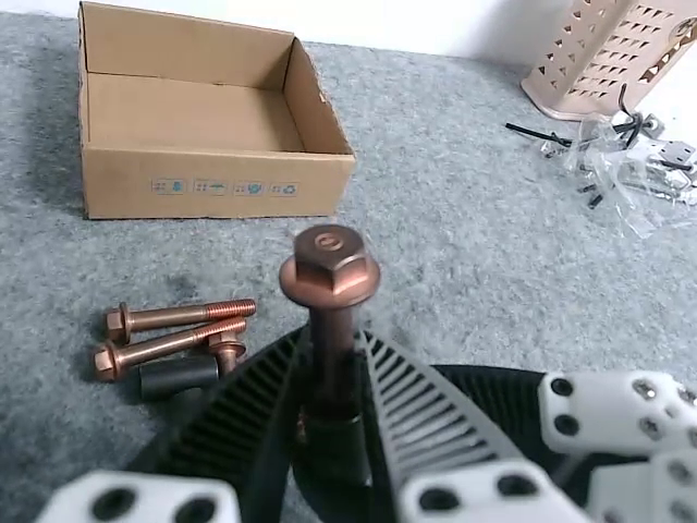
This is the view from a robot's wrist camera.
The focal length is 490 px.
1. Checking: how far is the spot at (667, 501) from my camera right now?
3.7 inches.
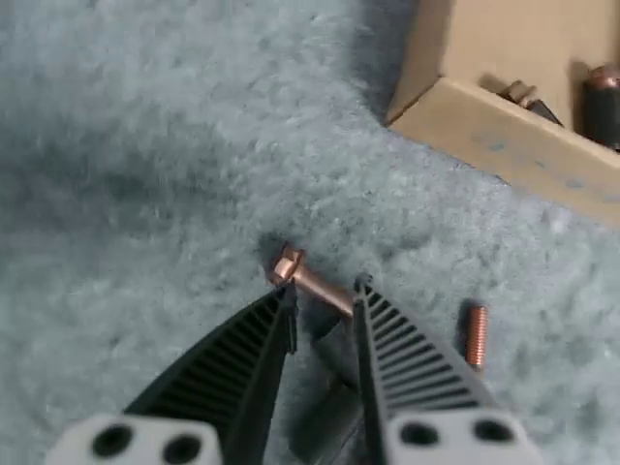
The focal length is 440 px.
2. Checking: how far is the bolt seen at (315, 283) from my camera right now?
7.3 inches.
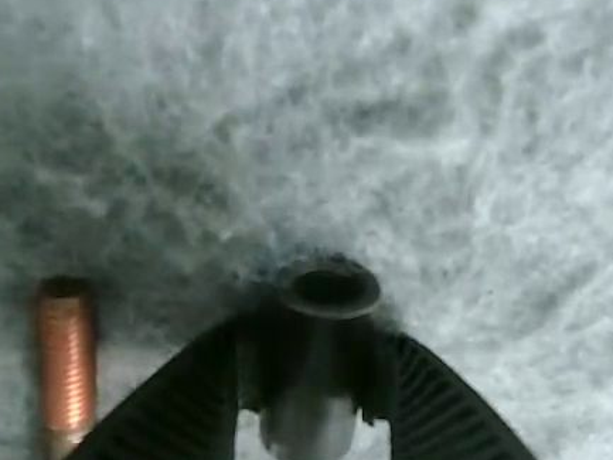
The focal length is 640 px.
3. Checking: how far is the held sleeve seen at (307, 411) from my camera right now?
3.9 inches.
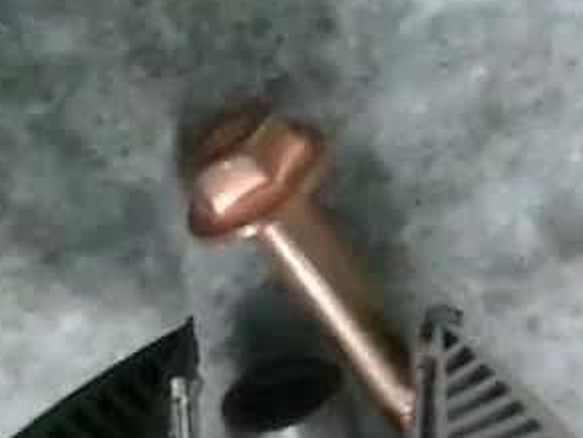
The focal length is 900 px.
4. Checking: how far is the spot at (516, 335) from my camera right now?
5.3 inches.
